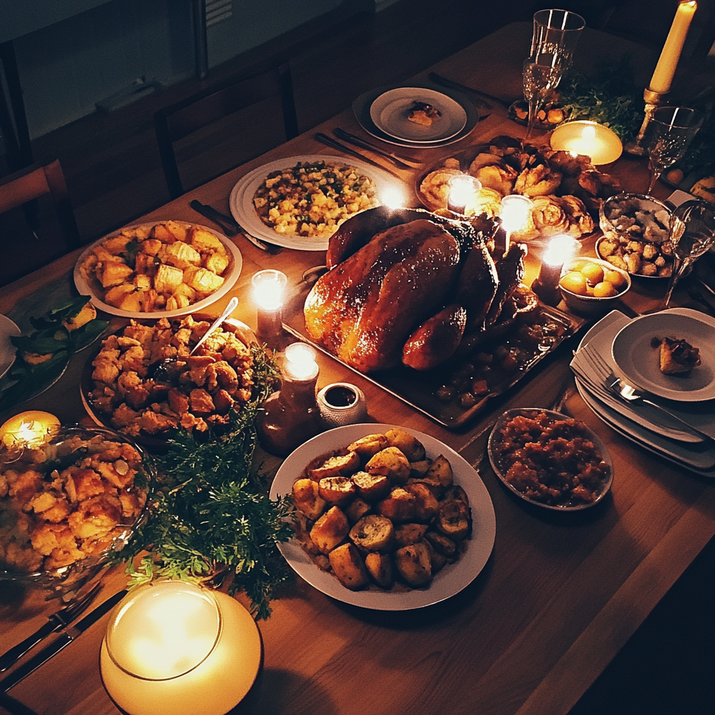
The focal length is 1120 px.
Q1. Tell me how far into the scene the stemmed glass seen at [548, 56] sits, measured from the camera. (in meters)
A1. 1.84 m

Q2. Between the table knife on table seen at [232, 226] and the white serving plate seen at [376, 595], which is nearer the lens?
A2. The white serving plate

Q3. Let me know the depth of the pillar candle in glass holder seen at [292, 404]. (in meters)
A3. 1.35 m

Q4. In this photo, does the green leafy garnish seen at [216, 507] lie less than 0.5 m from the point the shot was taken from?
A4. No

Q5. Where along the depth axis is the plate with food portion seen at [386, 516], counting from the camera, in meters?
A5. 1.25 m

Q6. Please report the distance between the lens and the surface at [688, 176]. (in meters)
A6. 1.90 m

Q7. Range to the surface at [40, 599], in meters?
A7. 1.23 m

